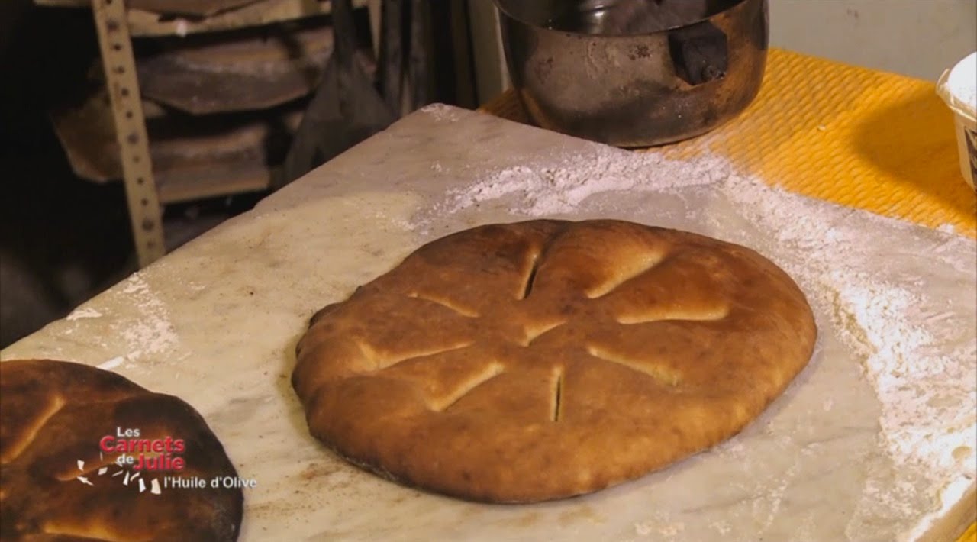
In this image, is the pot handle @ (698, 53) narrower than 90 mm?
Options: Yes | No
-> Yes
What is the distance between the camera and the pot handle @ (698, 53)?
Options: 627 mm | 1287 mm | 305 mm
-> 1287 mm
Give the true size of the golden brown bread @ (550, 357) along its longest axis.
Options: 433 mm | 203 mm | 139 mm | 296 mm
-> 296 mm
